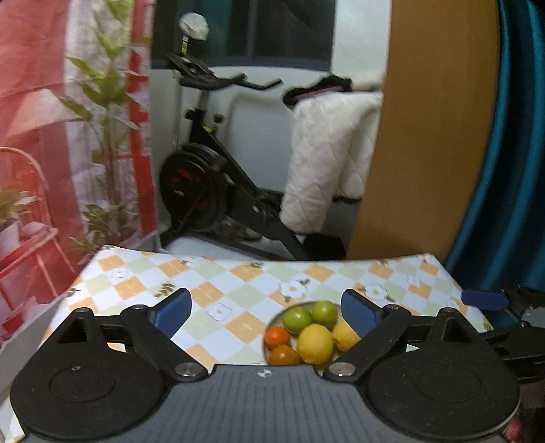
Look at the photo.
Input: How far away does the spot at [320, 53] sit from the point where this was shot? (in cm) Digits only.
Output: 116.2
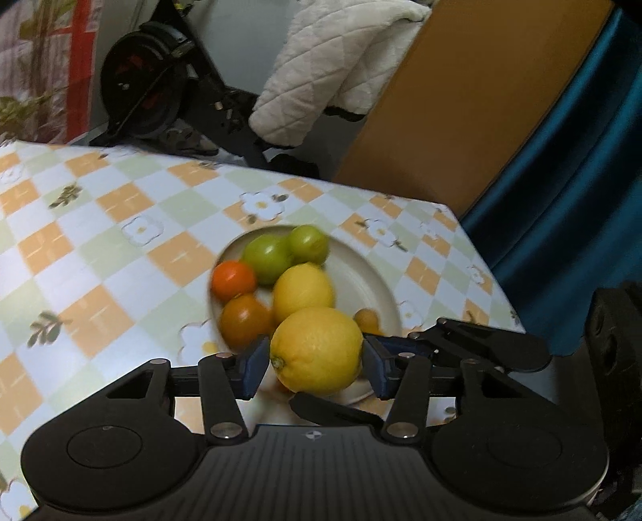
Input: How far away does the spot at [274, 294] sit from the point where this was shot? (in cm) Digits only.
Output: 24.9
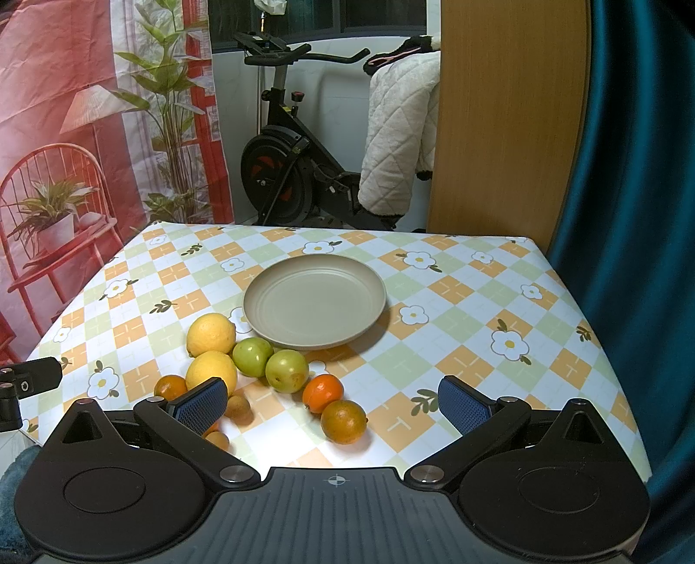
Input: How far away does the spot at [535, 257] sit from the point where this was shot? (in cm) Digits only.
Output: 54.8
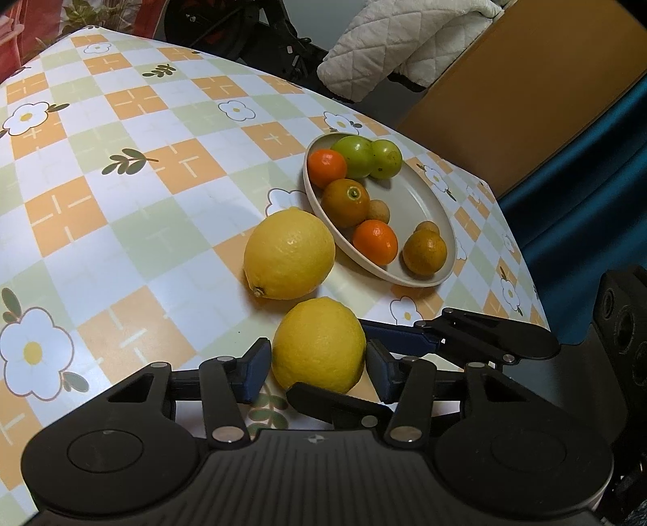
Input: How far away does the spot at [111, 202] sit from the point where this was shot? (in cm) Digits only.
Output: 17.9
